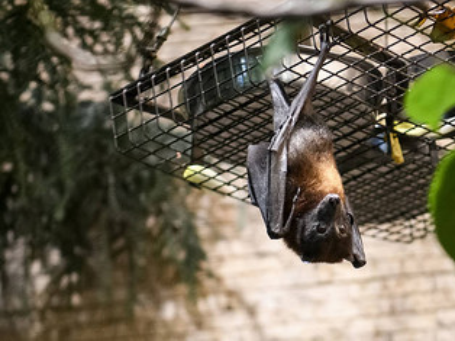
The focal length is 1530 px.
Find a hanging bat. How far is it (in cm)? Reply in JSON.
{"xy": [302, 180], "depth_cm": 198.9}
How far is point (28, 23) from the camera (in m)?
2.63
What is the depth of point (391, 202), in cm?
209.4
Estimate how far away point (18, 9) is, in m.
2.62
